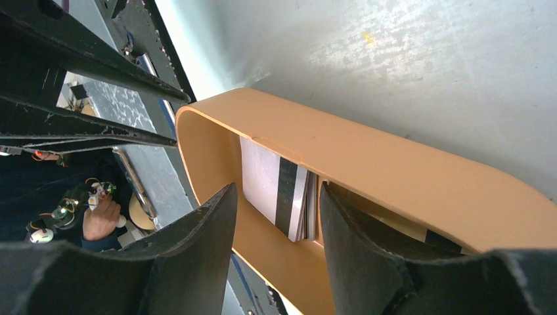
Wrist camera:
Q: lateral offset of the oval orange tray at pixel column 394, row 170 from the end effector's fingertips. Maybe 3.6cm to the right.
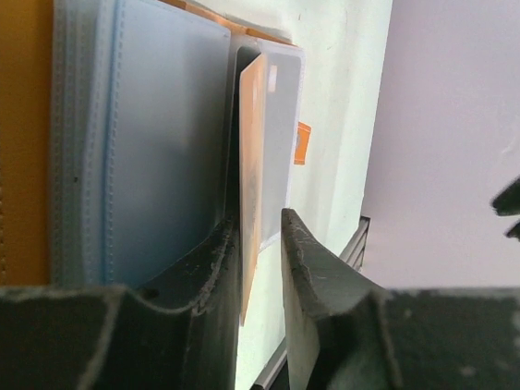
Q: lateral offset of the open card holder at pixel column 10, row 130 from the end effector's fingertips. Maybe 4.8cm to the left.
